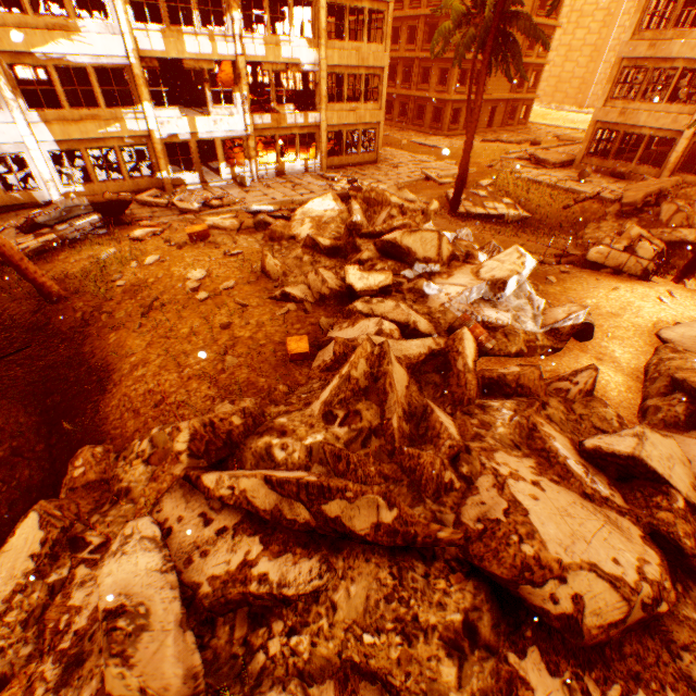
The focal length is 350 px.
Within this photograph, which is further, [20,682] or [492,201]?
[492,201]

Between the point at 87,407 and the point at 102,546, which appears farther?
the point at 87,407

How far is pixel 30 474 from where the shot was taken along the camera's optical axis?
6.83 meters

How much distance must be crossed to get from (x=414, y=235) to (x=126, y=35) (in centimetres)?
1640

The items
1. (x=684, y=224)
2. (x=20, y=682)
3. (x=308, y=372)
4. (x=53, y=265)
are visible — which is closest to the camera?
(x=20, y=682)

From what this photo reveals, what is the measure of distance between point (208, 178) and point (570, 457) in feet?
73.2

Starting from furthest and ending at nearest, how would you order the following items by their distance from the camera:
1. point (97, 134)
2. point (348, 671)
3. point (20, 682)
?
point (97, 134), point (20, 682), point (348, 671)

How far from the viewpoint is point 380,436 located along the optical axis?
4688 mm

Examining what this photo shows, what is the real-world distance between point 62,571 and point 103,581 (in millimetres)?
2120

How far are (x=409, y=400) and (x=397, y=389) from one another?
0.43 meters

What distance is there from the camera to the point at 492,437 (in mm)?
4746

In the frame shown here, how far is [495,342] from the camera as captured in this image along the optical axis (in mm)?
6914

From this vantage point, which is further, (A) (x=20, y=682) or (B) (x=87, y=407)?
(B) (x=87, y=407)

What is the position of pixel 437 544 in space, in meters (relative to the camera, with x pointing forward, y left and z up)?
(2.99, -0.77, -1.69)

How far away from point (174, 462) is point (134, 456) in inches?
30.5

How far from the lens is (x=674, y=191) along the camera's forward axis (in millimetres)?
19594

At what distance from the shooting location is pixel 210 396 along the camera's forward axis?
6.08 metres

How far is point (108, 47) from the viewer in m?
14.9

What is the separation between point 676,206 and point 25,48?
26673mm

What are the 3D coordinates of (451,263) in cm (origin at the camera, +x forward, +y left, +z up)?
(991, -296, 240)

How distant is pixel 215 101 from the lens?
21.8 metres

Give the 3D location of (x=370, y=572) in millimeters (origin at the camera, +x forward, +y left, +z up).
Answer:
(3127, -200, -2018)

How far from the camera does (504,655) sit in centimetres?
299
